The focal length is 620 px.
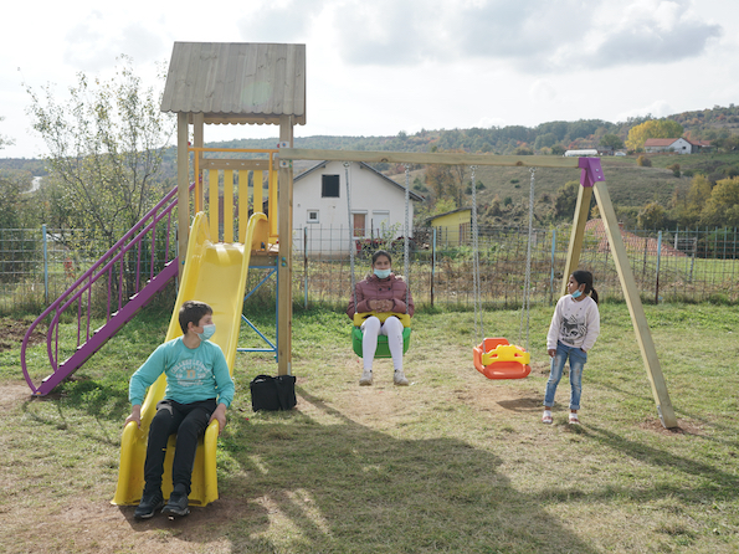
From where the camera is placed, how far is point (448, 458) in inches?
225

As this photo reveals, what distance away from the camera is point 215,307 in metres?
6.81

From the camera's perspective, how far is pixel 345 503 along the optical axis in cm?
470

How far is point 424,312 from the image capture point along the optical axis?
47.1 feet

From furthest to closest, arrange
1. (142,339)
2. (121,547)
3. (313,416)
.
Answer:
(142,339)
(313,416)
(121,547)

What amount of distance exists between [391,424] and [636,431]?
2.61 meters

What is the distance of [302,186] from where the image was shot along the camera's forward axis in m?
44.2

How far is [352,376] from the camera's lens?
9122 mm

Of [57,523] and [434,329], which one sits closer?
[57,523]

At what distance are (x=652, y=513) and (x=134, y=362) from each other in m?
7.41

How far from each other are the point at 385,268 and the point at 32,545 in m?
4.37

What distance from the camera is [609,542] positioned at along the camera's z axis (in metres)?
4.13

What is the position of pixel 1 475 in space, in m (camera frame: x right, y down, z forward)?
(-3.12, 1.68, 5.09)

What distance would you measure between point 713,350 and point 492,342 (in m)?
5.58

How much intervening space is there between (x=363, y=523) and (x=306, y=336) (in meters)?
7.38

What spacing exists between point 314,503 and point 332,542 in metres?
0.66

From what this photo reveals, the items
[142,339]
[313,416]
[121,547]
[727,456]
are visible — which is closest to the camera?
[121,547]

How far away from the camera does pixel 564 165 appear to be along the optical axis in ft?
23.9

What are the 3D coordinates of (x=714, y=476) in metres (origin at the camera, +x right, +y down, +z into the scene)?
(2.96, 1.71, 5.36)

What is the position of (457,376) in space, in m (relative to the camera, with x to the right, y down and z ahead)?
(1.29, 1.47, 9.03)

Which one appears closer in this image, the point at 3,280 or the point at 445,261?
the point at 3,280

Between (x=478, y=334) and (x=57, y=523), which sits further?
(x=478, y=334)

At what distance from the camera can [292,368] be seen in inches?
379
